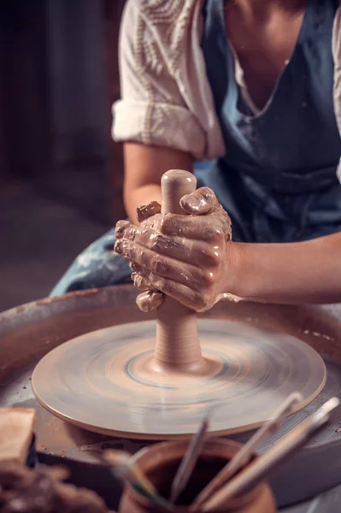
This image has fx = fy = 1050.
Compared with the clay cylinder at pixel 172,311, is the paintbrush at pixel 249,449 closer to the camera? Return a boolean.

True

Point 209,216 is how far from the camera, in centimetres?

110.2 cm.

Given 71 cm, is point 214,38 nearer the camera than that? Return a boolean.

False

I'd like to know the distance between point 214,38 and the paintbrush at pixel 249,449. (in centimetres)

77.8 cm.

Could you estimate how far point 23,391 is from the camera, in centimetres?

120.2 cm.

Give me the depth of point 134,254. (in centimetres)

113.6 cm.

